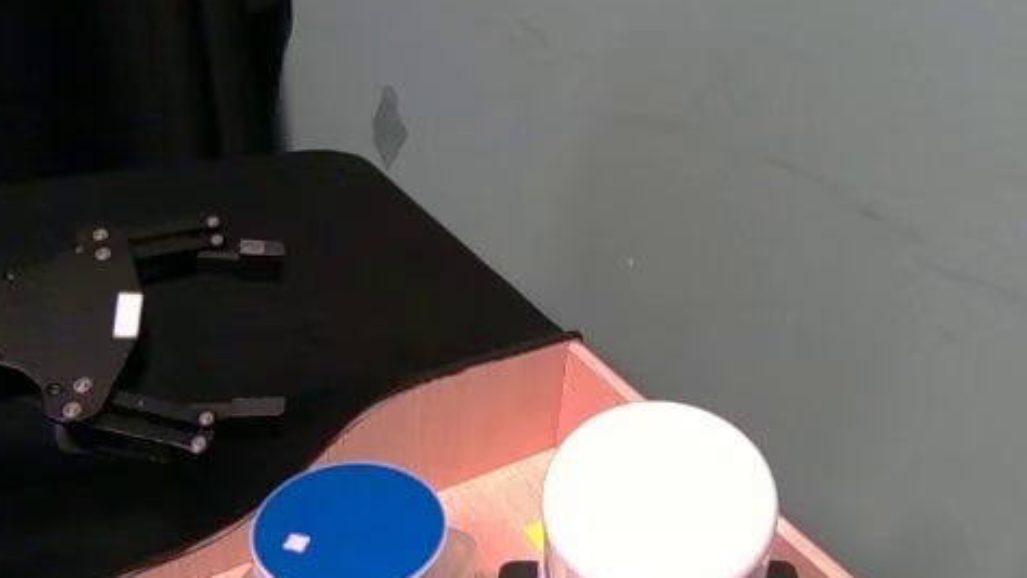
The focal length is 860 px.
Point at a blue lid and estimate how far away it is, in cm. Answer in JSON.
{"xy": [345, 531], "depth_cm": 23.7}
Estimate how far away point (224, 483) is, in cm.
43.3
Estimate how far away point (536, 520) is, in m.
0.328
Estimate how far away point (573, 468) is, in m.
0.130
